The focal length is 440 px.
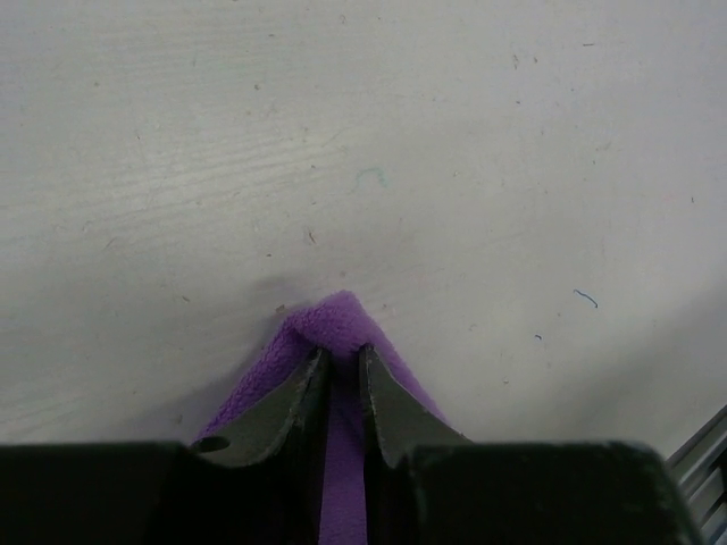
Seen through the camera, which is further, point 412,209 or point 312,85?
point 412,209

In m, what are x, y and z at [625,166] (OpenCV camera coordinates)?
(0.156, -0.067, 0.269)

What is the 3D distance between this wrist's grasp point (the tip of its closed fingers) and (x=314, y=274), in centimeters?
3.6

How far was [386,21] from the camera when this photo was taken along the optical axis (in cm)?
18.4

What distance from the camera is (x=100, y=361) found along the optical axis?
0.442ft

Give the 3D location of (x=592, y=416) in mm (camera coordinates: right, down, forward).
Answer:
(129, 82, 256)

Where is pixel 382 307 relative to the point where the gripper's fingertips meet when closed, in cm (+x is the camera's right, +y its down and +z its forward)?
(1.3, -1.2, 3.6)

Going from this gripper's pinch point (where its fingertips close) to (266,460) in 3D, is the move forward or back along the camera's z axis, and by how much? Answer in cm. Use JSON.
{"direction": "back", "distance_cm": 9.0}

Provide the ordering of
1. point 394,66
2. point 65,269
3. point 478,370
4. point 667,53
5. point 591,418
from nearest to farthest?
1. point 65,269
2. point 394,66
3. point 478,370
4. point 591,418
5. point 667,53

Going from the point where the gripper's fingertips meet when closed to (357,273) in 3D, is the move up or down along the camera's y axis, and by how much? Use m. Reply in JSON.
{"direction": "up", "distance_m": 0.026}

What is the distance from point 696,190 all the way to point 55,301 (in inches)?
14.98

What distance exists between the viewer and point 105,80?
0.442 feet

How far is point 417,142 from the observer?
0.631 ft

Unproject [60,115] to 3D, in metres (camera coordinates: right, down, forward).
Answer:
(-0.092, -0.048, 0.129)

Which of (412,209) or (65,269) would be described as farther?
(412,209)

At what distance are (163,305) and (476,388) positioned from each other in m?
0.14

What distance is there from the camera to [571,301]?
0.24m

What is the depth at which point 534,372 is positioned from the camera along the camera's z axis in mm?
231

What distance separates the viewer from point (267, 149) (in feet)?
0.53

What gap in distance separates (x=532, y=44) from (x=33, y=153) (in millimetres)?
224

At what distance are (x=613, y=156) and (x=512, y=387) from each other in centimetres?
15.4

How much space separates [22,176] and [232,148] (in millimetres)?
61

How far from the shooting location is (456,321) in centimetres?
20.4

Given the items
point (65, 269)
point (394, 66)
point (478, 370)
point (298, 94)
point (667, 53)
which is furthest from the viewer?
point (667, 53)

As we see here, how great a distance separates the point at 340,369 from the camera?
0.15 metres

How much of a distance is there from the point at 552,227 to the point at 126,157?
0.20 m

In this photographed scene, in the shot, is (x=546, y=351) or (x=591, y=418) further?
(x=591, y=418)
